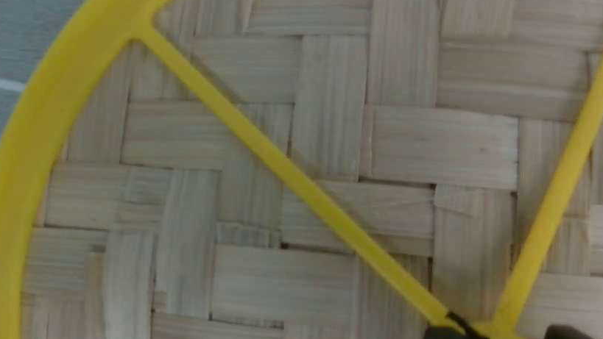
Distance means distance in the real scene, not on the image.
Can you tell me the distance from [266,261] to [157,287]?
0.03 m

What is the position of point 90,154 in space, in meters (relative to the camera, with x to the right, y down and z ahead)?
(-0.054, -0.004, 0.165)

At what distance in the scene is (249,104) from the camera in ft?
0.54

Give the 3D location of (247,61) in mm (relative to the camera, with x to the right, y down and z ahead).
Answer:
(-13, -27, 166)

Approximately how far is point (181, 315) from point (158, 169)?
0.120ft

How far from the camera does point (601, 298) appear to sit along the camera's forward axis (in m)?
0.15

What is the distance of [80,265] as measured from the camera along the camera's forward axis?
0.526 ft

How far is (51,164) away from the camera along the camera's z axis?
0.17 m

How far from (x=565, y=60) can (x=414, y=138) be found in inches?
1.49

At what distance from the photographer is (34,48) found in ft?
0.65

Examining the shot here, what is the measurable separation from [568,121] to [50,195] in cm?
12.5

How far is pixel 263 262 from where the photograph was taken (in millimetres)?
155

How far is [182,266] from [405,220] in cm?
5.4

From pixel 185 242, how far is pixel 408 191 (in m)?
0.05

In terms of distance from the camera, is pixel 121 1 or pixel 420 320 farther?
pixel 121 1

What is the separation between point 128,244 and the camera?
0.524ft

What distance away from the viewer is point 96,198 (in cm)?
16.3

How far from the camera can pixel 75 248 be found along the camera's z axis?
0.530ft

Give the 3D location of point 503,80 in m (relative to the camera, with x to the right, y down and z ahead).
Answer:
(0.046, -0.020, 0.160)
